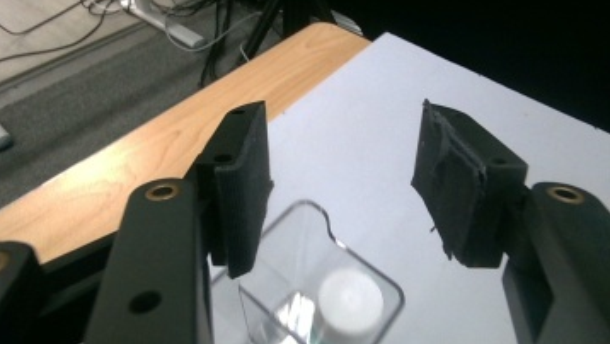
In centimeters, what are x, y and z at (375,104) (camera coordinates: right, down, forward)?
(7.0, -6.7, 36.3)

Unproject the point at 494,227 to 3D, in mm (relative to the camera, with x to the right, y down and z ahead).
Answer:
(45, 13, 86)

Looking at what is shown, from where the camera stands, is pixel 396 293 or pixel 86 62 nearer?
pixel 396 293

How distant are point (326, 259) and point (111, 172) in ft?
0.740

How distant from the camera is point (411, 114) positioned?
0.357 metres

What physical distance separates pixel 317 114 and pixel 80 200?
0.211m

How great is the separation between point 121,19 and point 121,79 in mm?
412

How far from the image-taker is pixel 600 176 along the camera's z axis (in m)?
0.320

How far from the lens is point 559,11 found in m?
0.859

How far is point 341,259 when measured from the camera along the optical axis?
0.175 m

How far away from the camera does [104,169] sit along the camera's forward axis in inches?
12.59

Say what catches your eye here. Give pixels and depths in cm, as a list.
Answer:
- holder [299, 237]: 17.6 cm
- white cap [348, 300]: 14.1 cm

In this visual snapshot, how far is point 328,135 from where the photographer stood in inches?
13.10

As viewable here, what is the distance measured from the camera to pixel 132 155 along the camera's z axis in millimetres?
332

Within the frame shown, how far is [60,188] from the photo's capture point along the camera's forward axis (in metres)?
0.306

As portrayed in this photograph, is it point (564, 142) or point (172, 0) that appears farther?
point (172, 0)

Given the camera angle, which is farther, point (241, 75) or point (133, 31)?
point (133, 31)

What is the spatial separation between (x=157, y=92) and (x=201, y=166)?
4.385ft
